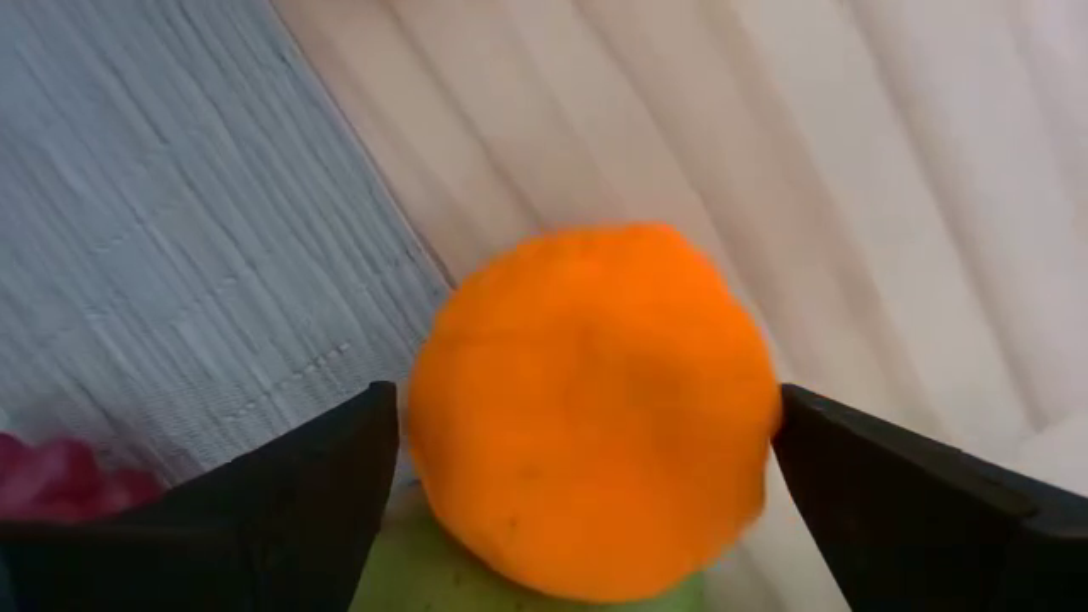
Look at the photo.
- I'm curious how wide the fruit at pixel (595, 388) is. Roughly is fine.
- 7 cm
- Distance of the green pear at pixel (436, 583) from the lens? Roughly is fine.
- 12 cm
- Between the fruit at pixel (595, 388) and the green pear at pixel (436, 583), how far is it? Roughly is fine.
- 6 cm
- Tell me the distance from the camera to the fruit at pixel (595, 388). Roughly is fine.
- 9 cm
